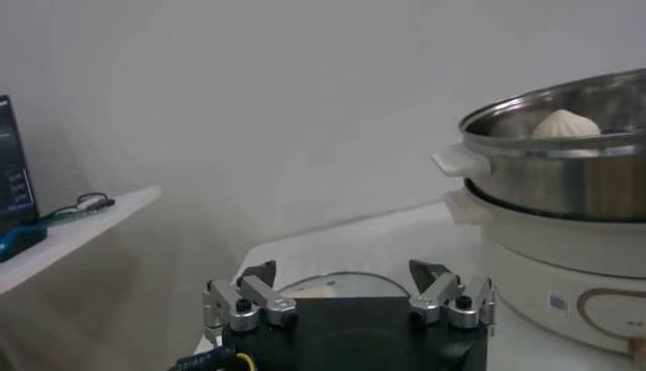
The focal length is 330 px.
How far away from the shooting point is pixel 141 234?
0.81m

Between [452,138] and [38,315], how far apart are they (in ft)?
3.85

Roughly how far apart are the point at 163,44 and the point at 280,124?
28.9 cm

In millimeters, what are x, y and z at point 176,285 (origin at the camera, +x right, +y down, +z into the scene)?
(-377, 243, 849)

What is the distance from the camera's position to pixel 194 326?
88.2 centimetres

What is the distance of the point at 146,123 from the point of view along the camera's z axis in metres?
0.73

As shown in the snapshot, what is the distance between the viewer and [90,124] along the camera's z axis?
74.1 centimetres

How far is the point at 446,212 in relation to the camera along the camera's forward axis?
0.68 m

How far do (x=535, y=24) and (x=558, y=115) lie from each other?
31.2cm

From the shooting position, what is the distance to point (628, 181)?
0.802 feet

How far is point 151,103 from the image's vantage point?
0.72 metres

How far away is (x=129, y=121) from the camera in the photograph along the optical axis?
2.404 feet

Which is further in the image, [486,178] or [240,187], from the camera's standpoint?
[240,187]

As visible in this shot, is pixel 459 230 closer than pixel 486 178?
No

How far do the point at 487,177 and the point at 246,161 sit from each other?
1.736 feet

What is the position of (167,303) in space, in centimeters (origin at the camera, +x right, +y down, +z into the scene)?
(-40.9, 29.6, 86.8)

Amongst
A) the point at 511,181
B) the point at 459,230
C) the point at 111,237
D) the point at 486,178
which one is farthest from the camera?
the point at 111,237

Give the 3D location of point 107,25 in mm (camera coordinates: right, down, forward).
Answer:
(-444, -340, 679)

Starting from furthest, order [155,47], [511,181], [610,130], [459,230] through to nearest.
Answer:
1. [155,47]
2. [459,230]
3. [610,130]
4. [511,181]

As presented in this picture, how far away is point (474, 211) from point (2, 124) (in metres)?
0.88

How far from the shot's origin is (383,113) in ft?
2.27

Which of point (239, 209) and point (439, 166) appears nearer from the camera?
point (439, 166)

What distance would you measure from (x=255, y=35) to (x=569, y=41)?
0.60 metres
